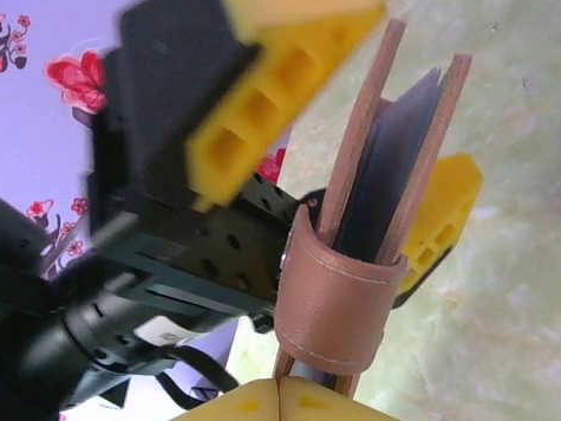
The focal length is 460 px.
**camera to the tan card holder near (356, 279) distance pls
(in centimetres) Round it. Number only.**
8

**Looking at this photo, would you say the point at (424, 276) is nearer to the camera than the point at (15, 109)? Return a boolean.**
true

**The point at (496, 273) vs the point at (331, 88), which is nearer the lens?**
point at (496, 273)

**Which is more close to camera, the point at (513, 38) or the point at (554, 304)?**
point at (554, 304)

**Straight-line distance, the tan card holder near (356, 279) to the point at (513, 38) (centimetres)? Round it. Number only.**
31

